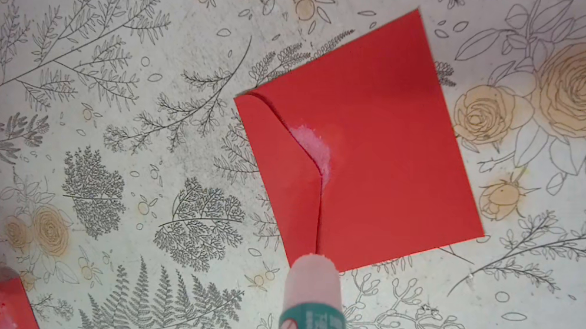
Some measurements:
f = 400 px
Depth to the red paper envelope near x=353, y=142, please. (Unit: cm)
20.4 centimeters

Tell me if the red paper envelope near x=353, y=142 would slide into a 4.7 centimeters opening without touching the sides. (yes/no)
no

